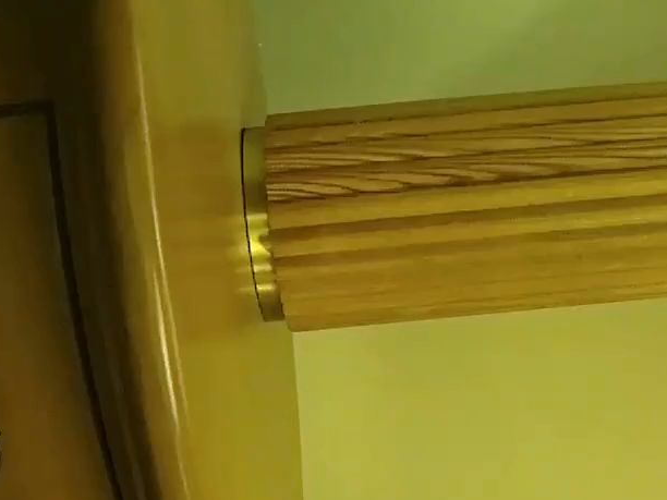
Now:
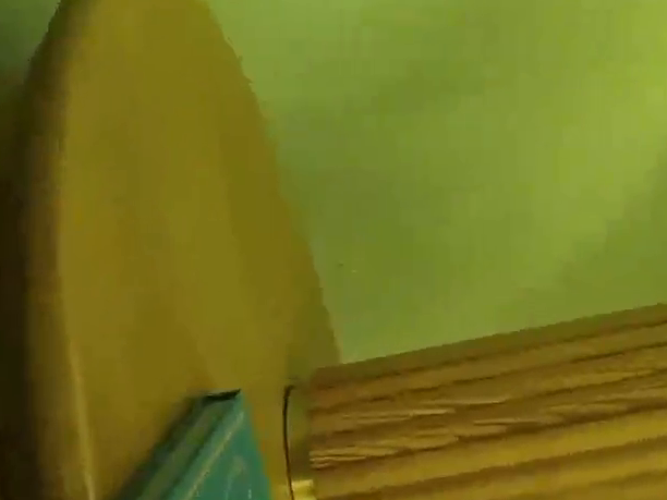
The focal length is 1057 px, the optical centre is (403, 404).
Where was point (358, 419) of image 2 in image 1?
[311, 160]
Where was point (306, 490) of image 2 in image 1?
[260, 222]
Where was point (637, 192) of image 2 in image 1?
[551, 0]
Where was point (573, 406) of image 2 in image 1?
[507, 167]
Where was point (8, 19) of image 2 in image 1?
out of view
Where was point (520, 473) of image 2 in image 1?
[455, 222]
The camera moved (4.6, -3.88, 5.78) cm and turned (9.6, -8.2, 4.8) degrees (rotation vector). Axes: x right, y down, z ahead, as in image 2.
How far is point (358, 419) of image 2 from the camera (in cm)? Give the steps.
In image 1: (311, 160)
Lens distortion: small
Without the rotation = (311, 160) rotated by (-9.6, 8.2, -4.8) degrees = (451, 344)
Shift in x = 451 - 358 = 93 px
Pixels from centre = 451 - 403 = 48 px
Depth = (focal length * move right - pixels from centre * move ahead) / shift = (1057 * 4.6 - 48 * 5.78) / 93 = (4862.2 - 277.44) / 93 = 4584.76 / 93 = 49.3 cm
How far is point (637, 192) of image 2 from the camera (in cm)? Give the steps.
In image 1: (551, 0)
Lens distortion: small
Without the rotation = (551, 0) rotated by (-9.6, 8.2, -4.8) degrees = (671, 168)
Shift in x = 671 - 637 = 34 px
Pixels from centre = 671 - 403 = 268 px
Depth = (focal length * move right - pixels from centre * move ahead) / shift = (1057 * 4.6 - 268 * 5.78) / 34 = (4862.2 - 1549.04) / 34 = 3313.16 / 34 = 97.4 cm
